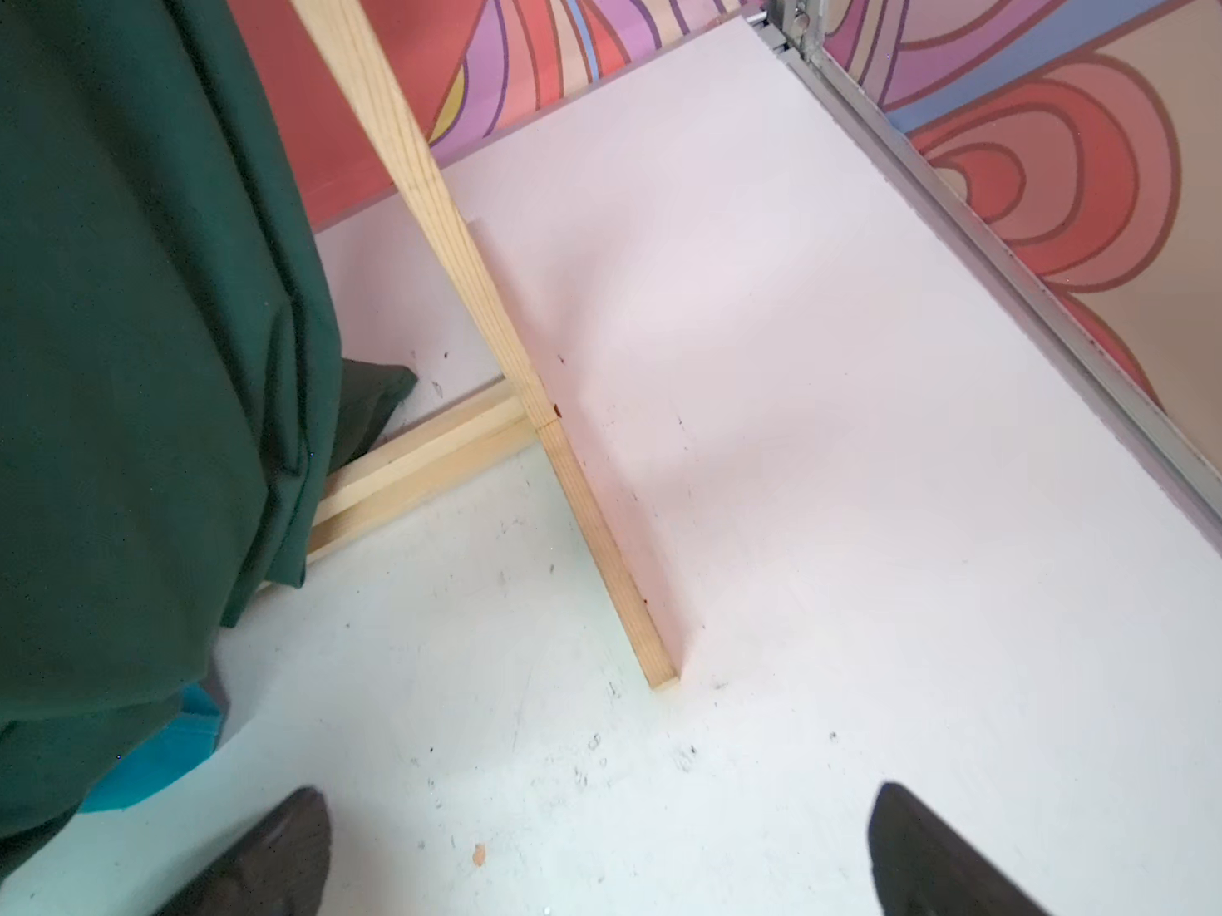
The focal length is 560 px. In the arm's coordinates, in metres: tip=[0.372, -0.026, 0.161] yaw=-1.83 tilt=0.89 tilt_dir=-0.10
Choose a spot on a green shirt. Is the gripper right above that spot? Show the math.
Green shirt: at (46, 347)
Going straight down, the gripper lands at: (673, 785)
Gap right in the image ≈ -0.136 m
Gap up in the image ≈ 0.093 m
Image right, in the arm's axes = (cos(yaw), sin(yaw)) = (cos(-1.83), sin(-1.83)) = (-0.256, -0.967)
Image up, in the arm's axes = (-sin(yaw), cos(yaw)) = (0.967, -0.256)
Move = gap right × image right + gap up × image up = -0.136 × (-0.256, -0.967) + 0.093 × (0.967, -0.256) = (0.125, 0.108) m
Goal = tip + move = (0.372, -0.026) + (0.125, 0.108) = (0.497, 0.082) m
Length of the move = √(0.125² + 0.108²) = 0.165 m
Lined up (within 0.02 m)? 0.165 ≥ 0.02, so no
